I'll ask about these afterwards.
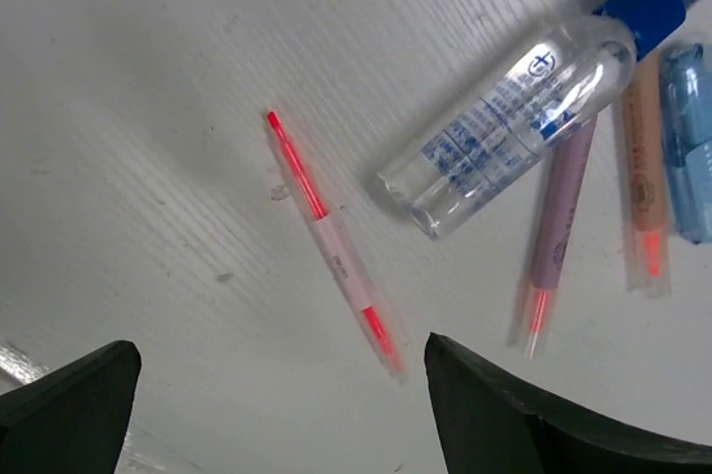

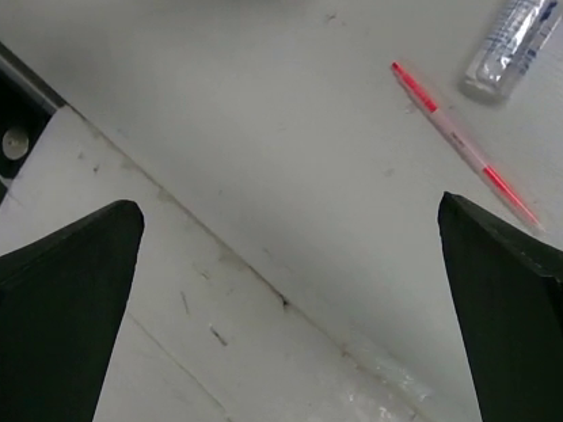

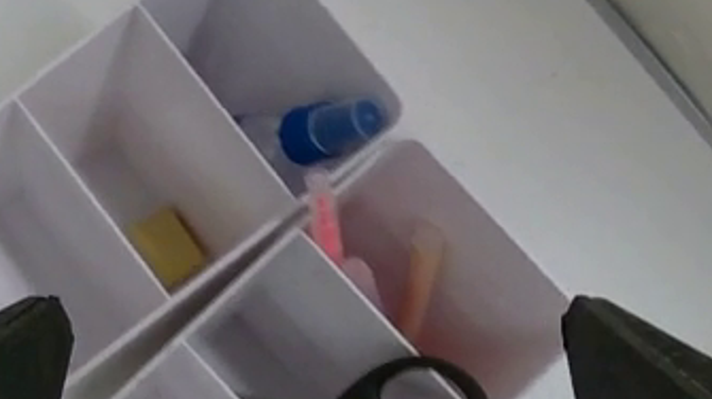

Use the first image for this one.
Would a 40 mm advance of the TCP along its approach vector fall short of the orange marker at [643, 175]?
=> Yep.
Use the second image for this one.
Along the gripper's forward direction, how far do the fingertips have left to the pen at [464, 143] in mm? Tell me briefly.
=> About 137 mm.
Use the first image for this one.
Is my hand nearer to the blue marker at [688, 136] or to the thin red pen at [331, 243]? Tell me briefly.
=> The thin red pen sits closer.
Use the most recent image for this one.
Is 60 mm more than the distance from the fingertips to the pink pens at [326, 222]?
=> Nope.
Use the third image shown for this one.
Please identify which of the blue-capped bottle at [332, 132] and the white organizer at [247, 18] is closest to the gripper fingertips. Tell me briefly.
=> The blue-capped bottle is the nearer one.
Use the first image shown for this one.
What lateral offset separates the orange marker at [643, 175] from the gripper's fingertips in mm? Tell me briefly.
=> Roughly 145 mm to the right.
